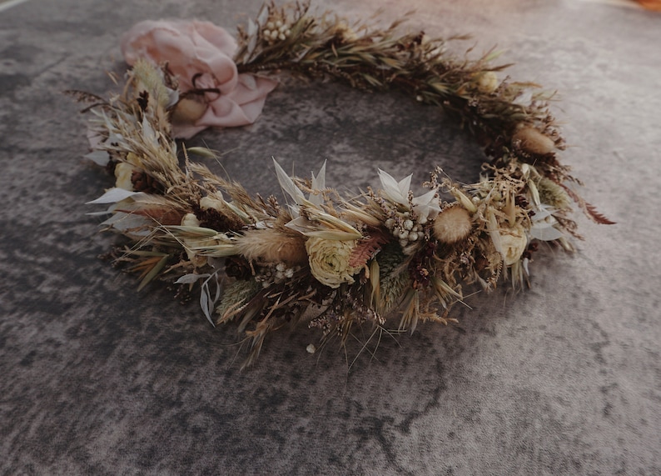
[request] Farther one, the pink silk ribbon or the white bleached leaf near (x=113, y=196)? Answer in a sentence.
[reply] The pink silk ribbon is the more distant one.
[request] Tell me how far it is between the white bleached leaf near (x=113, y=196) and the pink silk ribbon near (x=200, y=70). Tell me briefly.
[reply] 140 millimeters or so.
[request] Tell me the distance between the camera and the brown fern leaf near (x=588, y=207). Answer in a sentence.
[reply] It's roughly 413 millimeters from the lens.
[request] Which object, point (x=402, y=230) or point (x=625, y=253), has more distance to the camera? Answer in a sentence.
[reply] The more distant is point (x=625, y=253).
[request] Report the depth value at point (x=458, y=388). Tell me briefly.
[reply] Close to 368 millimeters.
